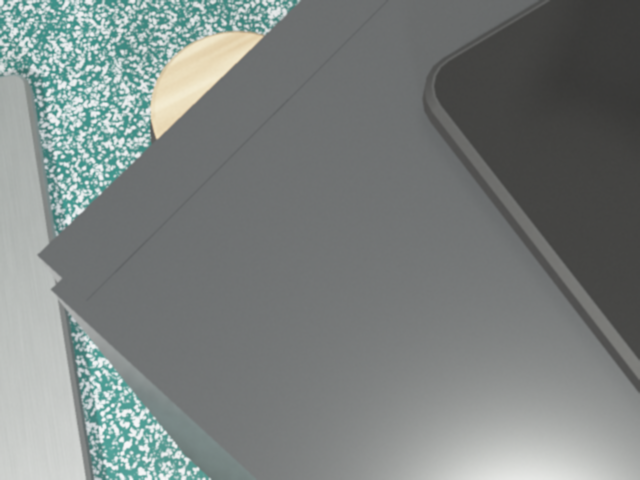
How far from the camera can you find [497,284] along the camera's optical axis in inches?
9.06

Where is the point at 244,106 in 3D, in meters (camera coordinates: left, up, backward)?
(0.018, 0.031, -0.244)

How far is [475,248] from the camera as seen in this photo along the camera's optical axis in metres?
0.233

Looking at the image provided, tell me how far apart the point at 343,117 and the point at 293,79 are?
15 millimetres

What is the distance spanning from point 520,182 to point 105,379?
297 millimetres

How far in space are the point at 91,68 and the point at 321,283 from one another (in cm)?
34.0

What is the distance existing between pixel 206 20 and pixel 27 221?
5.59 inches

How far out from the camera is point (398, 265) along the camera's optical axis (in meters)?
0.231

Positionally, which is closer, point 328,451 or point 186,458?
point 328,451

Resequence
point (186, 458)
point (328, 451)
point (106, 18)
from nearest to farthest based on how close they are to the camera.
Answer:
point (328, 451)
point (186, 458)
point (106, 18)

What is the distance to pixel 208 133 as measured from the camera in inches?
9.51

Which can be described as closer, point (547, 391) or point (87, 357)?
point (547, 391)

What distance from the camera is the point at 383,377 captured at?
0.223 meters

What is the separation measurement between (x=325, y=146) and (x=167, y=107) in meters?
0.182

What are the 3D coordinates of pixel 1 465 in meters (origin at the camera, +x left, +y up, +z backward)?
(0.139, -0.098, -0.453)

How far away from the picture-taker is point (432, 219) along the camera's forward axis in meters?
0.235

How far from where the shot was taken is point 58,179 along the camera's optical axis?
1.681 ft

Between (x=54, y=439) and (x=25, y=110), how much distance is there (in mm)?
164

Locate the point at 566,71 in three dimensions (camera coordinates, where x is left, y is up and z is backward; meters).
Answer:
(-0.057, 0.039, -0.239)

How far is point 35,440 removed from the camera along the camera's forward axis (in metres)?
0.457

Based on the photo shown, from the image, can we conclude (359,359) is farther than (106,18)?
No

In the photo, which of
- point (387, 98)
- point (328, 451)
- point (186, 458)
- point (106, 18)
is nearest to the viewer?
point (328, 451)

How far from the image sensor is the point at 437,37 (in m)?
0.251
